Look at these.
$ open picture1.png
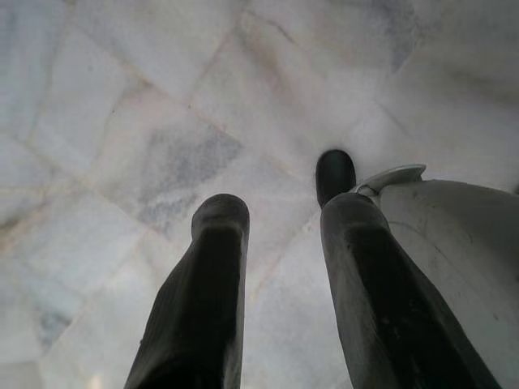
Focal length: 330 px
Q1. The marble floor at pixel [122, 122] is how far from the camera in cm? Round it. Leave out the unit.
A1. 60

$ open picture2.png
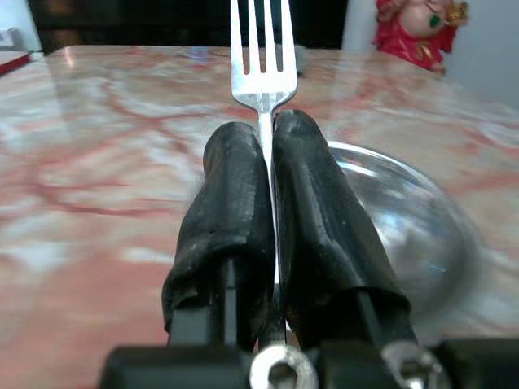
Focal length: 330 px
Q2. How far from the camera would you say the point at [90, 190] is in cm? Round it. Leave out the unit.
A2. 29

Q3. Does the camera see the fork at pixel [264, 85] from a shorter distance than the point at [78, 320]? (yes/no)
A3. Yes.

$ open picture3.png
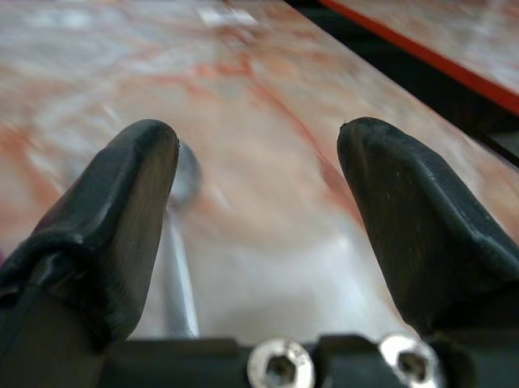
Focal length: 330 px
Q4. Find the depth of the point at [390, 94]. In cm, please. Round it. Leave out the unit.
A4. 37

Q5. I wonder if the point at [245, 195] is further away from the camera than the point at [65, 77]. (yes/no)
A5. No.

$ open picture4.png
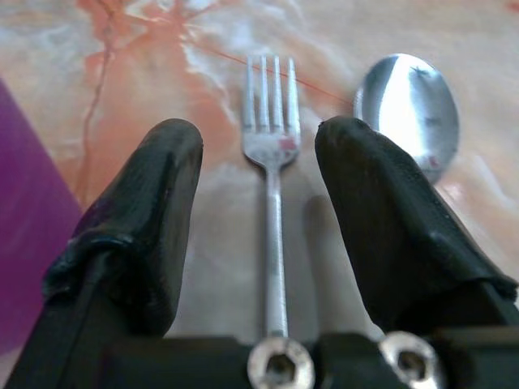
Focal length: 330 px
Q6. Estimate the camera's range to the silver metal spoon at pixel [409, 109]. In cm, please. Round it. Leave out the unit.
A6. 12

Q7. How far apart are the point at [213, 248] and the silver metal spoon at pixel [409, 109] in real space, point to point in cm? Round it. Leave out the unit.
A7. 9

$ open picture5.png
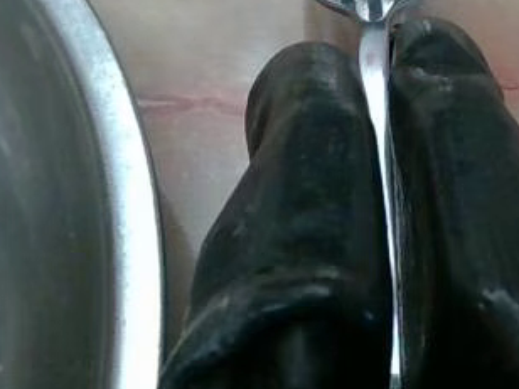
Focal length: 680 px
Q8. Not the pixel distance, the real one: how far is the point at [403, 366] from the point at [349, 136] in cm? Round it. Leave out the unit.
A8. 3

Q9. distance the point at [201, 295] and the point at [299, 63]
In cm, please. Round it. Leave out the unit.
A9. 5

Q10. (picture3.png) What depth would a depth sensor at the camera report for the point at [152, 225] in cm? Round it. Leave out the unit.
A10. 8

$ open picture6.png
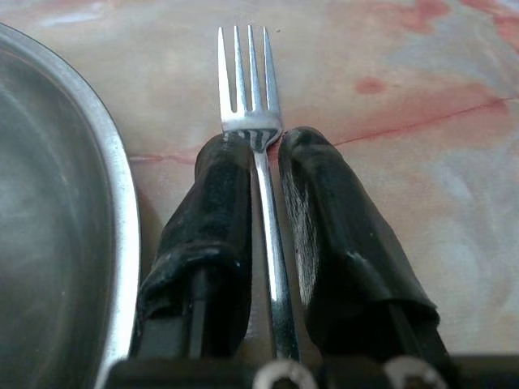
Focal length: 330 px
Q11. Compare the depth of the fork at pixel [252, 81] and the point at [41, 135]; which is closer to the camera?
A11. point at [41, 135]

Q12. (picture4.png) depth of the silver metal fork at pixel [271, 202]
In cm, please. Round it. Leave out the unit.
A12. 11

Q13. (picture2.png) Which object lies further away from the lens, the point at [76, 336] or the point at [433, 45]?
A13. point at [433, 45]

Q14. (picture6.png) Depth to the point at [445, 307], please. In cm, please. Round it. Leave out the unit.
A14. 9

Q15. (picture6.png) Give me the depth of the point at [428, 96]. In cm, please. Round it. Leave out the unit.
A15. 13

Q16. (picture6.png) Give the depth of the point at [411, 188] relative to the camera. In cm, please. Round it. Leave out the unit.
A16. 11

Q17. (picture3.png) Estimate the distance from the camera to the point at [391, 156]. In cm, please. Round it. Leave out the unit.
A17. 7

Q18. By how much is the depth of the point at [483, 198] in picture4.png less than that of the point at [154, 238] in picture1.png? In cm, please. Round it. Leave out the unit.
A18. 52

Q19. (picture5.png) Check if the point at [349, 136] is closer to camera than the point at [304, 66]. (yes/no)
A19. Yes.

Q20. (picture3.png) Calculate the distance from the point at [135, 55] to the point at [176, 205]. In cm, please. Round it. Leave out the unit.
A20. 31

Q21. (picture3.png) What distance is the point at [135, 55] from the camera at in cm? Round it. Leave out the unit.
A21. 43

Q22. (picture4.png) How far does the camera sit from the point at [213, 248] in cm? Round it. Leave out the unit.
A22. 10

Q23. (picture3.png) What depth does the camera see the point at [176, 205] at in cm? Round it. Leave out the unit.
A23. 20

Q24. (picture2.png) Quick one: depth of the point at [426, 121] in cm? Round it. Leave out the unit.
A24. 47

